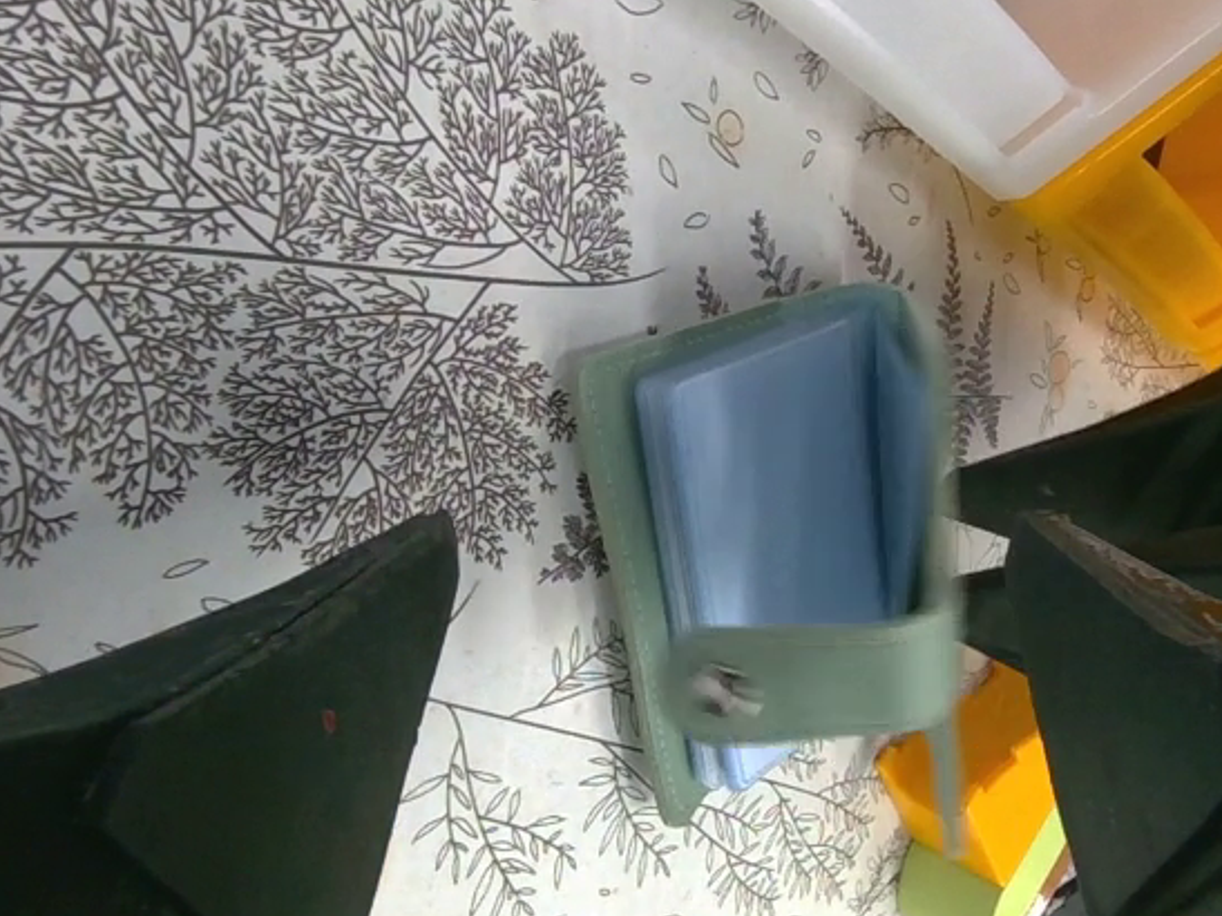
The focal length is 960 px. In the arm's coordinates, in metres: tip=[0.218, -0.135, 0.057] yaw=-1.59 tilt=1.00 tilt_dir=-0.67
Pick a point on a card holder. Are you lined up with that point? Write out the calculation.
Card holder: pixel (762, 682)
Where the gripper would land if lowered straight down: (560, 489)
Offset right in the picture ≈ 0.010 m
Offset up in the picture ≈ -0.028 m
Picture right, in the arm's axes = (cos(yaw), sin(yaw)) = (cos(-1.59), sin(-1.59)) = (-0.019, -1.000)
Picture up, in the arm's axes = (-sin(yaw), cos(yaw)) = (1.000, -0.019)
Move = offset right · picture right + offset up · picture up = 0.010 · (-0.019, -1.000) + (-0.028) · (1.000, -0.019) = (-0.028, -0.009) m
New position = tip + move = (0.218, -0.135) + (-0.028, -0.009) = (0.190, -0.144) m
Length of the move = √((-0.028)² + (-0.009)²) = 0.029 m
Lined up (within 0.02 m)? 0.029 ≥ 0.02, so no
